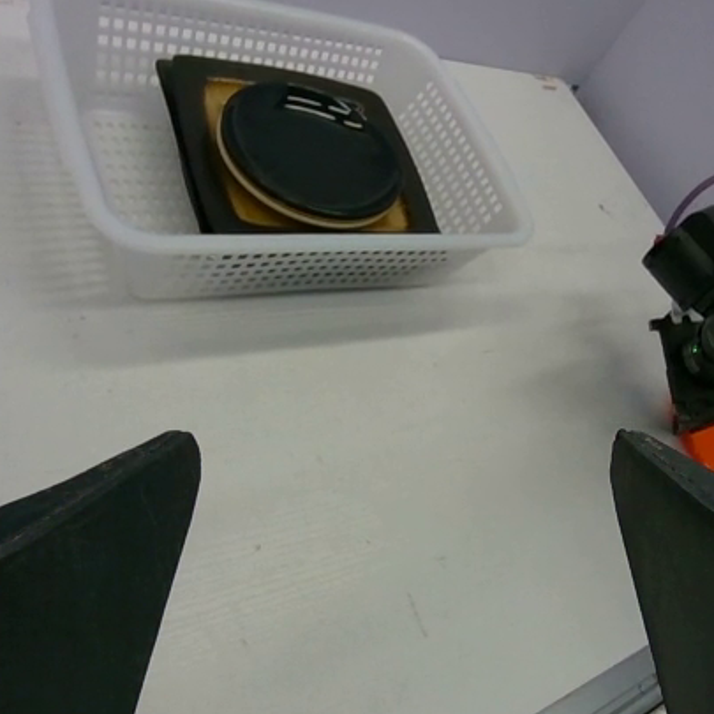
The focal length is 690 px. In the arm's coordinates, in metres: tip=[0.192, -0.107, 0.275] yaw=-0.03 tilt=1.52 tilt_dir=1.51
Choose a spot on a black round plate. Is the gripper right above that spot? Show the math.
Black round plate: pixel (318, 145)
Going straight down, the gripper lands at: (169, 689)
Gap right in the image ≈ 0.019 m
Gap up in the image ≈ 0.378 m
Image right, in the arm's axes = (cos(yaw), sin(yaw)) = (cos(-0.03), sin(-0.03)) = (1.000, -0.030)
Image up, in the arm's axes = (-sin(yaw), cos(yaw)) = (0.030, 1.000)
Move = gap right × image right + gap up × image up = 0.019 × (1.000, -0.030) + 0.378 × (0.030, 1.000) = (0.030, 0.377) m
Goal = tip + move = (0.192, -0.107) + (0.030, 0.377) = (0.222, 0.270) m
Length of the move = √(0.030² + 0.377²) = 0.378 m
Lined up (within 0.02 m)? 0.378 ≥ 0.02, so no
